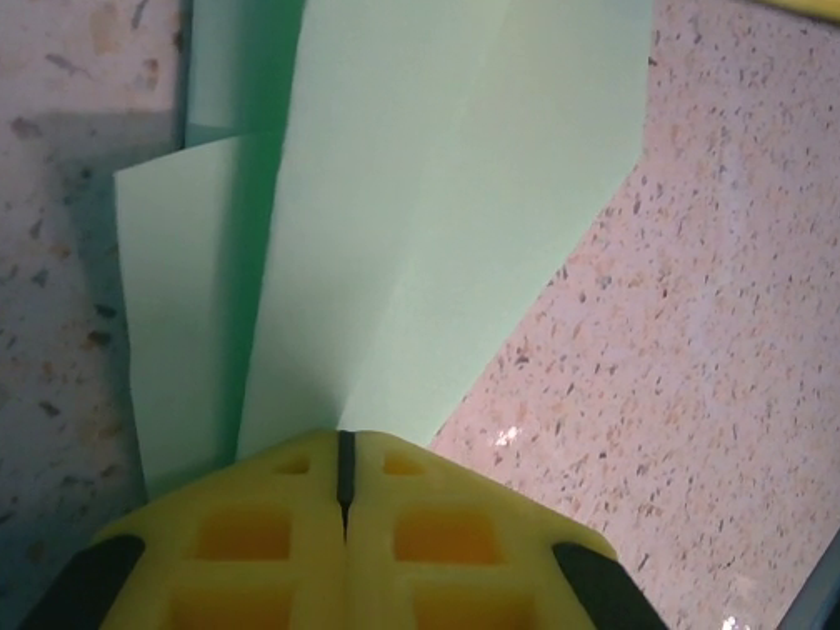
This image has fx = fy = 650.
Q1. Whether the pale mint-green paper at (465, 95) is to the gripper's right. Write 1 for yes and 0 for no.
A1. 1

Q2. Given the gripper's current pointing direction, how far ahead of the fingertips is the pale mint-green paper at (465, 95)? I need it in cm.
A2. 2.8 centimeters ahead.

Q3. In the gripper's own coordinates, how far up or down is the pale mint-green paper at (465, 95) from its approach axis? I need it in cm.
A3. The gripper should go 4.7 centimeters up.

